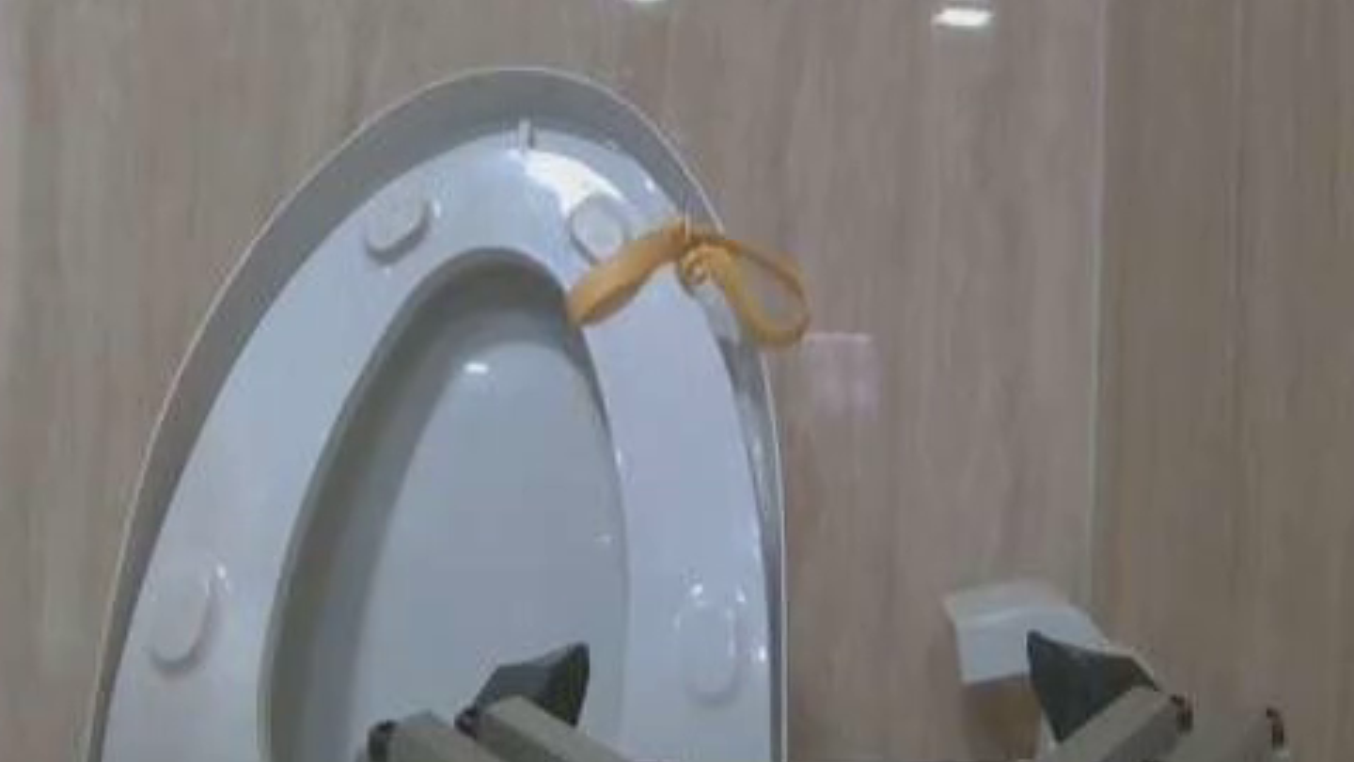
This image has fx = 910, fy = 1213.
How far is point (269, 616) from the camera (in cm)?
50.4
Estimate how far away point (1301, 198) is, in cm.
43.4
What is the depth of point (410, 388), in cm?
58.1
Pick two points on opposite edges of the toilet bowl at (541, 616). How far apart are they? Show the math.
True size ≈ 37.9 cm
Edges: (131, 527), (781, 669)
Size in the image = sqrt((781 - 131)^2 + (669 - 527)^2) = 665 px
